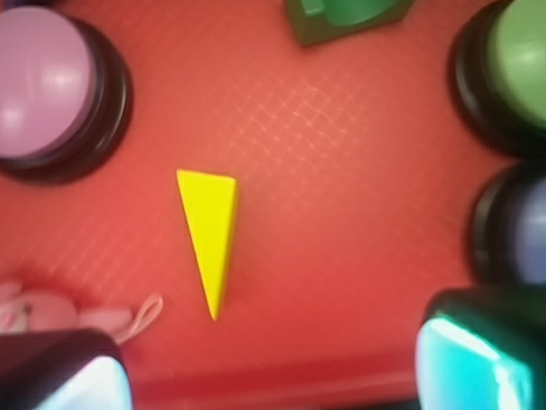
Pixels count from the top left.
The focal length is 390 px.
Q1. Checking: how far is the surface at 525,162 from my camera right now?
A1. It's about 198 mm away.

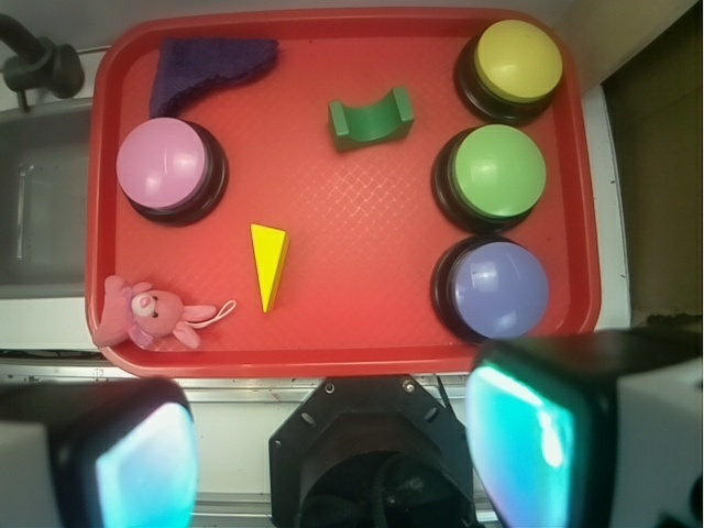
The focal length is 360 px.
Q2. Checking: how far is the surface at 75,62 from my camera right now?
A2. It's about 296 mm away.

